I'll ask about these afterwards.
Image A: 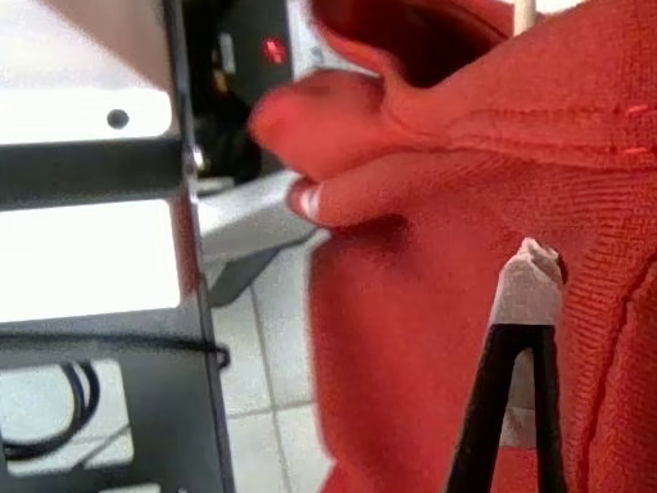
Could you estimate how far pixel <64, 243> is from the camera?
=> 17 in
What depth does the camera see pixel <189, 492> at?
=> 18 in
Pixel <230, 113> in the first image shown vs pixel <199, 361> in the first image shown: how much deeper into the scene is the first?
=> 24 in
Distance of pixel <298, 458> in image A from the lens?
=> 51 in
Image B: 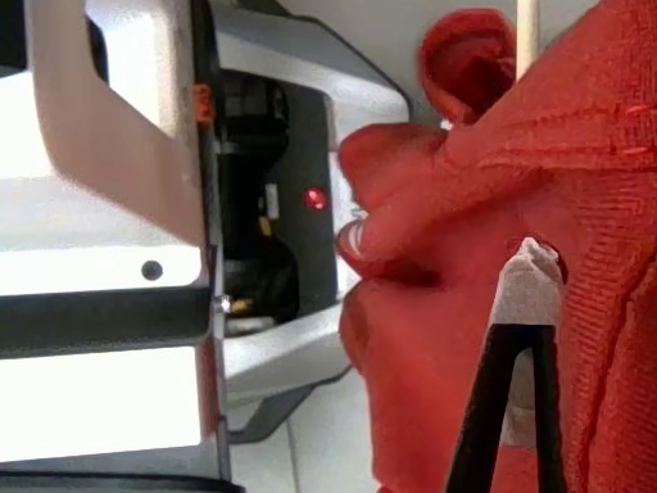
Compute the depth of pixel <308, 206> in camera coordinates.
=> 42 in
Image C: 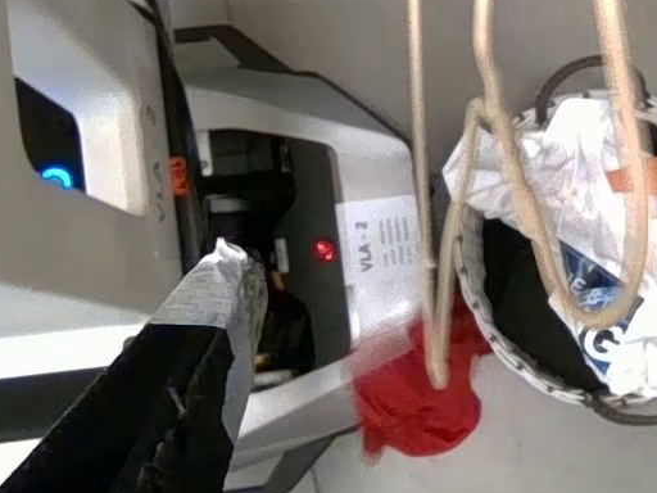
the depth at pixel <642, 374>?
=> 35 in
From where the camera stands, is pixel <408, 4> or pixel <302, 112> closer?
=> pixel <302, 112>
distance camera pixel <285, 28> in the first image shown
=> 40 in
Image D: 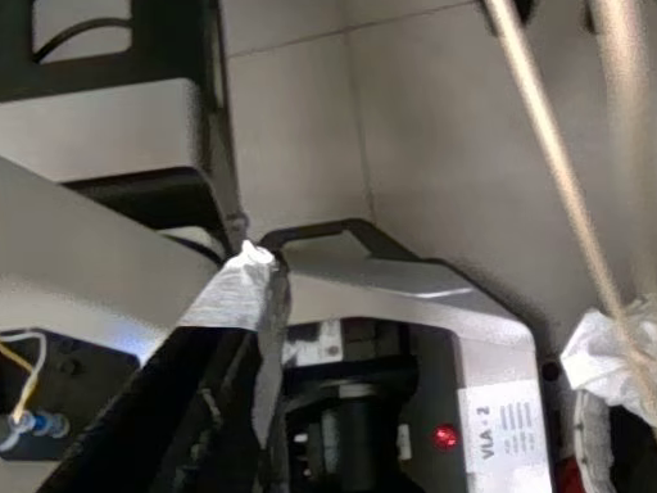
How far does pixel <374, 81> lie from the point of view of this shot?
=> 55 in
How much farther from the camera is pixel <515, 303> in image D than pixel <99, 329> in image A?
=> 31 in
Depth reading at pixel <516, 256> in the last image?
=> 49 in
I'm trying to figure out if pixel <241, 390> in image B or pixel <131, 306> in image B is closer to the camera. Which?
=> pixel <131, 306> in image B
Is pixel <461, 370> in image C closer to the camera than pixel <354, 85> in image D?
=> yes
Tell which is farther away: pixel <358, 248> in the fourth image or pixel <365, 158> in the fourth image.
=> pixel <365, 158> in the fourth image
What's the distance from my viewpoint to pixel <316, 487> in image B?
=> 50 in
